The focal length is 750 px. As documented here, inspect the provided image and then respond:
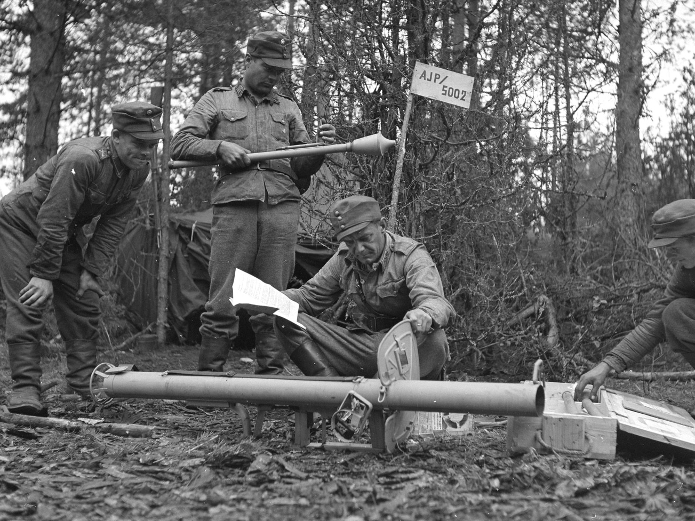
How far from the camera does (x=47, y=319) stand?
8.62 meters

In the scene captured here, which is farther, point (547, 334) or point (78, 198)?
point (547, 334)

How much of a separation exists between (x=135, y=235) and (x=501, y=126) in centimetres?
502

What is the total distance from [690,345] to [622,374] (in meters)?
2.03

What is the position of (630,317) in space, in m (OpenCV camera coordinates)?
(2.55, 0.51, 6.74)

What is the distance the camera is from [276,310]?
384cm

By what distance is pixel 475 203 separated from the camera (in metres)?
6.15

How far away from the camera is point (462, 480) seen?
3096 millimetres

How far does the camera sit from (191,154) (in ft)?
15.1

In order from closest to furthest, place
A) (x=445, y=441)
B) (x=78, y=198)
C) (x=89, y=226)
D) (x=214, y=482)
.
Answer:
(x=214, y=482), (x=445, y=441), (x=78, y=198), (x=89, y=226)

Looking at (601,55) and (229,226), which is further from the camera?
(601,55)

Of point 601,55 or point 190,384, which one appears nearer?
point 190,384

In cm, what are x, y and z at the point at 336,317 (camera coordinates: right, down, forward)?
(-9, 46, 615)

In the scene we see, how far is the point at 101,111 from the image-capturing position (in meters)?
10.9

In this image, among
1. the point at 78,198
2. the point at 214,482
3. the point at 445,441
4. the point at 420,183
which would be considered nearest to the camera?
the point at 214,482

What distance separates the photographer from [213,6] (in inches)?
351

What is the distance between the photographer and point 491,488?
9.87 feet

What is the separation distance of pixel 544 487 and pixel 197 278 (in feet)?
19.7

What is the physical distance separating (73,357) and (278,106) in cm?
211

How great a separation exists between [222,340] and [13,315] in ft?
4.13

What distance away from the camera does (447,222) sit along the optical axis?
610 centimetres

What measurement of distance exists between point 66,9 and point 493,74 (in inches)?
201

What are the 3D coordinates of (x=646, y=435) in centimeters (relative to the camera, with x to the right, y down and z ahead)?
(138, 81, 345)
